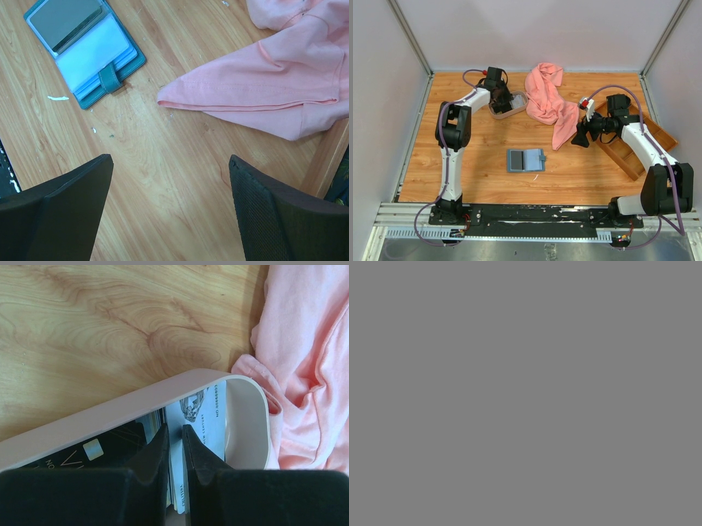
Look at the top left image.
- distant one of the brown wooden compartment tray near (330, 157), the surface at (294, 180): The surface at (294, 180).
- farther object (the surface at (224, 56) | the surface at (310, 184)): The surface at (224, 56).
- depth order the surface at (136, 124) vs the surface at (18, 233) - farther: The surface at (136, 124).
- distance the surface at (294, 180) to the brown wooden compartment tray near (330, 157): 5.5 centimetres.
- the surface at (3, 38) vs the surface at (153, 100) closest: The surface at (153, 100).
